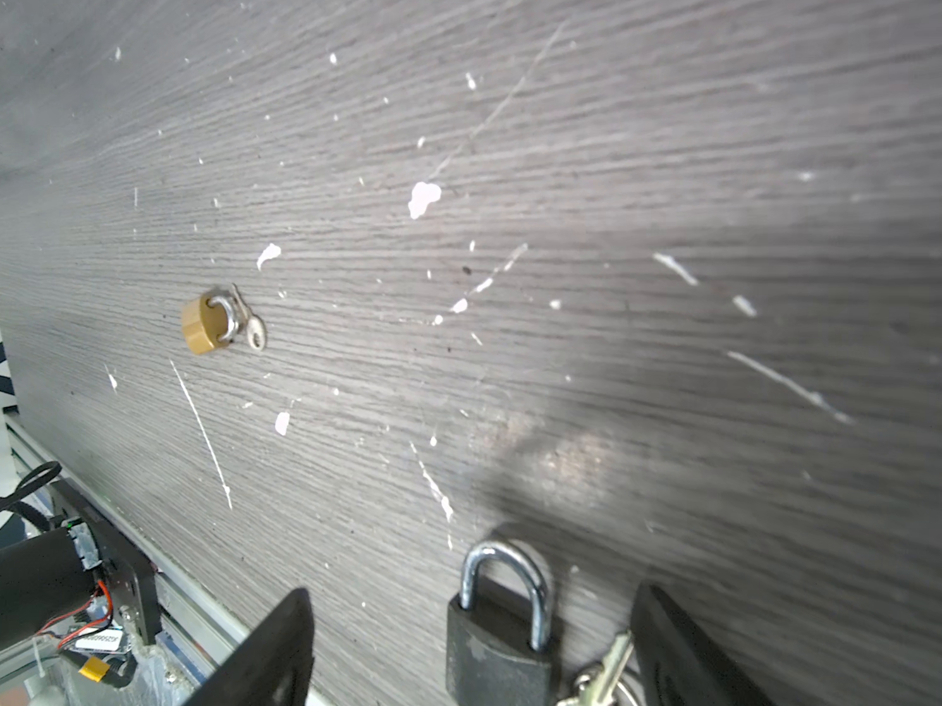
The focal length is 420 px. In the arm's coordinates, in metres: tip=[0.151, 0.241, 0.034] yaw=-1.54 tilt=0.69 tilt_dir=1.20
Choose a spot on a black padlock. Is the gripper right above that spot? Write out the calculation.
Black padlock: pixel (499, 665)
Spot straight below the gripper: (520, 559)
Gap right in the picture ~ -0.001 m
Gap up in the picture ~ -0.025 m
Picture right, in the arm's axes = (cos(yaw), sin(yaw)) = (cos(-1.54), sin(-1.54)) = (0.031, -1.000)
Picture up, in the arm's axes = (-sin(yaw), cos(yaw)) = (1.000, 0.031)
Move = gap right * picture right + gap up * picture up = -0.001 * (0.031, -1.000) + (-0.025) * (1.000, 0.031) = (-0.025, 0.000) m
Goal = tip + move = (0.151, 0.241) + (-0.025, 0.000) = (0.126, 0.241) m
Length of the move = sqrt((-0.025)**2 + 0.000**2) = 0.025 m
Lined up (within 0.02 m)? 0.025 >= 0.02, so no
